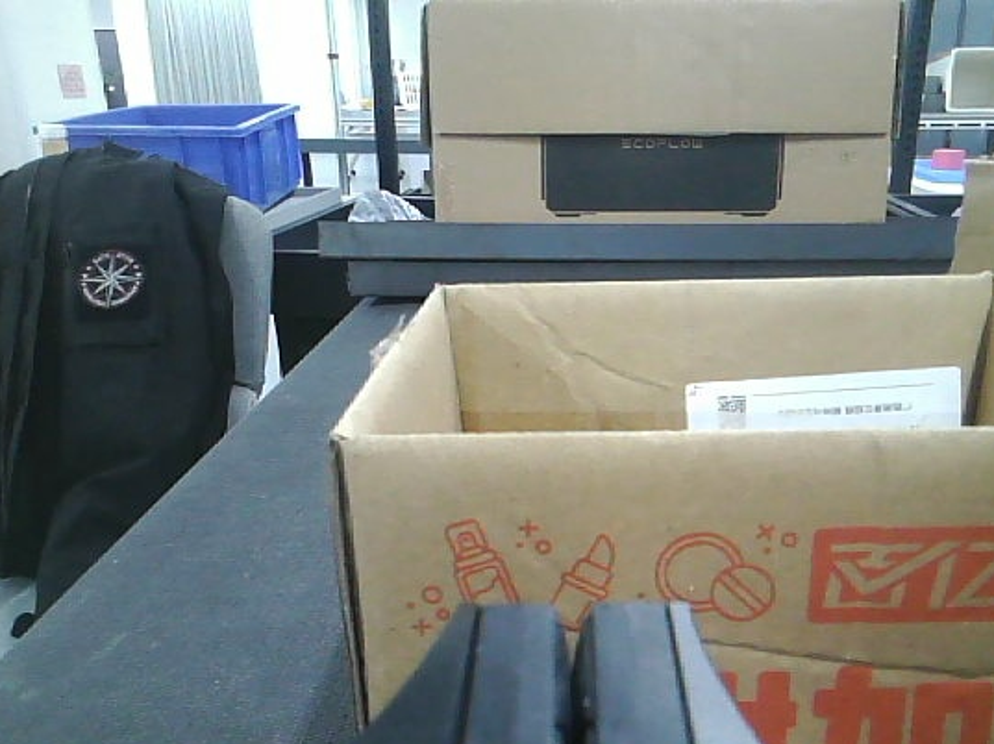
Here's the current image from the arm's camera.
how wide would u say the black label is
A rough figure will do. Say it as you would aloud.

seven centimetres

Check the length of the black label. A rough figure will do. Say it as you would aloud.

twenty-four centimetres

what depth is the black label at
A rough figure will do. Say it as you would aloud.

ninety-five centimetres

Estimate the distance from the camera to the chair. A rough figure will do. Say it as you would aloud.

one hundred eight centimetres

